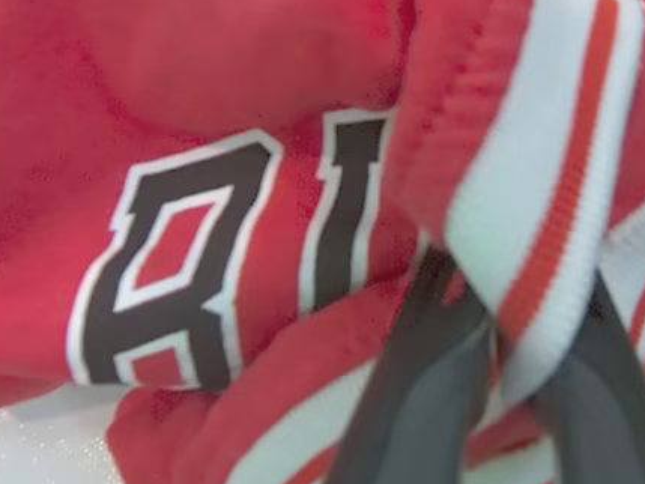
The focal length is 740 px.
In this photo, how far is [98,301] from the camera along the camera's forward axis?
0.126 metres

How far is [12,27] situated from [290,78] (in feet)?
0.157

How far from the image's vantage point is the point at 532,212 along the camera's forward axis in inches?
3.09

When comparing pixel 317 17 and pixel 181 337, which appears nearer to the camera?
pixel 317 17

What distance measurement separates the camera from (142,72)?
12.2cm

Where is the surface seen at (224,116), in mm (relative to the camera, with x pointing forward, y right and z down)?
(121, -15, -20)

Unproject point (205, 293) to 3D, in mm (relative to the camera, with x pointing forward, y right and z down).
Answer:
(118, -17, 7)

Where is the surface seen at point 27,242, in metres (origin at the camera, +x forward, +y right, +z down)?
(0.135, -0.048, 0.000)

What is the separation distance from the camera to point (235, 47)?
0.358ft

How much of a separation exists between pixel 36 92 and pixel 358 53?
0.058m

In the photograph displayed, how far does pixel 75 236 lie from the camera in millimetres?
132

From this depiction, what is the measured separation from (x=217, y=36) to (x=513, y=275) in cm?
5.9

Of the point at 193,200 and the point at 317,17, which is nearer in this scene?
the point at 317,17

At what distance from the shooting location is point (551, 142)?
0.261 ft

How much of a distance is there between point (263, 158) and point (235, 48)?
0.020 metres

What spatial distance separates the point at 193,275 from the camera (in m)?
0.120

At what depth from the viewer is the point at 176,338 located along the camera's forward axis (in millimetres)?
120

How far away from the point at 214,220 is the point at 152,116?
0.83 inches

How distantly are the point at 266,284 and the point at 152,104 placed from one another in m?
0.036

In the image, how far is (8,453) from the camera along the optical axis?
24.2cm
